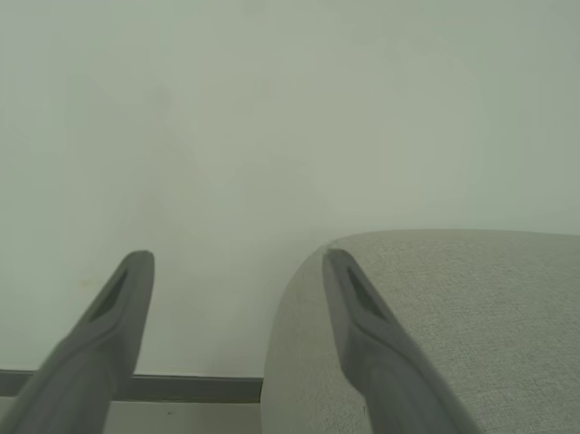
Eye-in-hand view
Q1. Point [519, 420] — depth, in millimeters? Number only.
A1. 219

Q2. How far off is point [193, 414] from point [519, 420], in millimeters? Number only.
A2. 510

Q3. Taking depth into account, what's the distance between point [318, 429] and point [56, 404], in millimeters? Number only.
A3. 250

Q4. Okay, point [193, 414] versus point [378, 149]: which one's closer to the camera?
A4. point [378, 149]

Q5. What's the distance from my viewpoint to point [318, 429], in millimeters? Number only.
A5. 278

